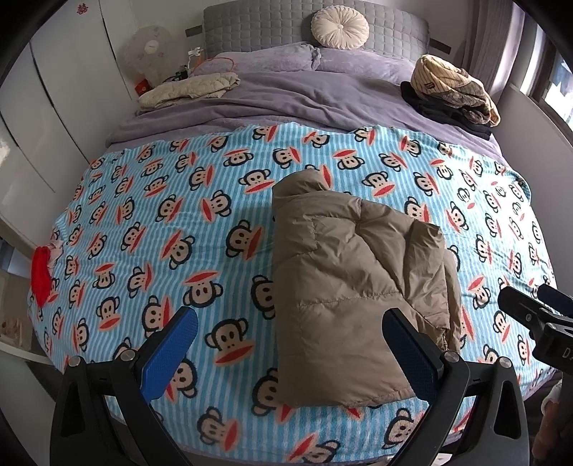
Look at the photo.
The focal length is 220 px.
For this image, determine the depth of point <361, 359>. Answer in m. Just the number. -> 0.211
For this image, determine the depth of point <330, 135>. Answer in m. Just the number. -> 0.536
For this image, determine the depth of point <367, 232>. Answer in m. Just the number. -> 0.303
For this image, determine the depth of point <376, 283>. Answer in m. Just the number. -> 0.257
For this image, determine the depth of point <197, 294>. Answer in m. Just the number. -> 0.346
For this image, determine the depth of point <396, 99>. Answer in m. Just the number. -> 0.666
